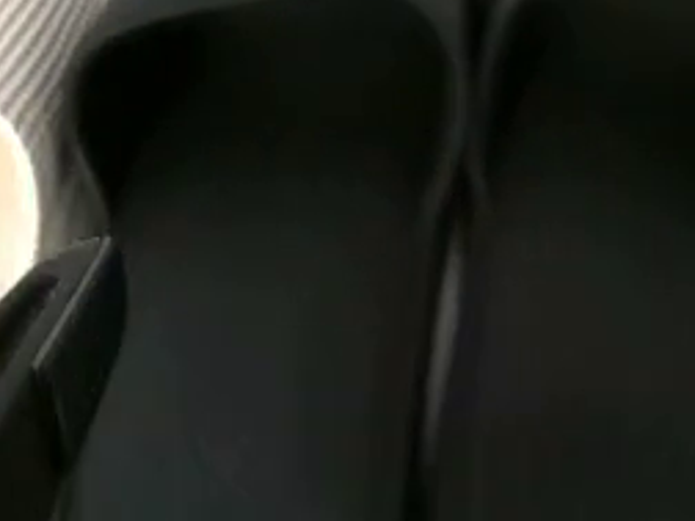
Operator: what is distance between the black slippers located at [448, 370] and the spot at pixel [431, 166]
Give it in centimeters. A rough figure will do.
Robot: 5 cm
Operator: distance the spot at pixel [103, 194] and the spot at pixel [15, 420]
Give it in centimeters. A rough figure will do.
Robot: 14 cm
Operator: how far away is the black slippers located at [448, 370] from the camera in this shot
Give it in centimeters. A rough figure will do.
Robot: 21 cm
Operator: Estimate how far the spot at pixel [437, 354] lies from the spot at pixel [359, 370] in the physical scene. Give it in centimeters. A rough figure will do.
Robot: 2 cm
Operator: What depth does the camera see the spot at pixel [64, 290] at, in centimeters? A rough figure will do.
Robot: 11 cm
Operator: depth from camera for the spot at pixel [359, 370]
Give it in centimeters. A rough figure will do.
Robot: 20 cm
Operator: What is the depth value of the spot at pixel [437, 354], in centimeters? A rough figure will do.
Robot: 22 cm
